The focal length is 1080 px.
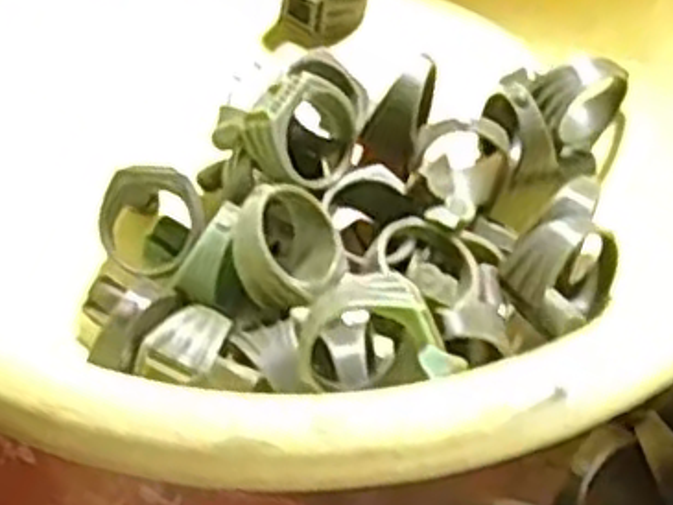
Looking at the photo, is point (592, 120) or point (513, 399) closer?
point (513, 399)

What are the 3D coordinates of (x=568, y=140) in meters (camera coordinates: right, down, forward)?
(0.064, -0.031, 0.294)

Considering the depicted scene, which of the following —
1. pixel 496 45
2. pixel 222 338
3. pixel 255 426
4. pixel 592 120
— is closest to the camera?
pixel 255 426

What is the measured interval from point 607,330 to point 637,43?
0.13m

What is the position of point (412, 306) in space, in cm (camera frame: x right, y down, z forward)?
(1.5, 1.1, 21.1)

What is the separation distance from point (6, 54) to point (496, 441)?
204 millimetres

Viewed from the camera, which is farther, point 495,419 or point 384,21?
point 384,21

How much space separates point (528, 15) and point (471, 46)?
20 millimetres

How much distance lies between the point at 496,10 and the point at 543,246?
0.377ft

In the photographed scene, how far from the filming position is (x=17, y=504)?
0.24m

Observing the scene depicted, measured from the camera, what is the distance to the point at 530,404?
0.17 m

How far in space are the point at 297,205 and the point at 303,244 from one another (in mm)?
11

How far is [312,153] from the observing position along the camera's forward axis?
0.27 m

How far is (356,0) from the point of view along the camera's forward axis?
0.32 meters

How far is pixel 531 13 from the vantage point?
328 mm

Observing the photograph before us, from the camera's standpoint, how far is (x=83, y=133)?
33.6 cm

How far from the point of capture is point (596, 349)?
7.04 inches

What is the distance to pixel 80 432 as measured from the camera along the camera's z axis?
17.3 centimetres

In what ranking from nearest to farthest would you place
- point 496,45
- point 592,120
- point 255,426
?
point 255,426, point 592,120, point 496,45

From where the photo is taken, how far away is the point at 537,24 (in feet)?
1.08

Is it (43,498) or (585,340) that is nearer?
(585,340)

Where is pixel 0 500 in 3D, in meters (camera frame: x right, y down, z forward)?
(-0.074, 0.055, 0.244)

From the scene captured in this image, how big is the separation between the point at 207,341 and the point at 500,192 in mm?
89
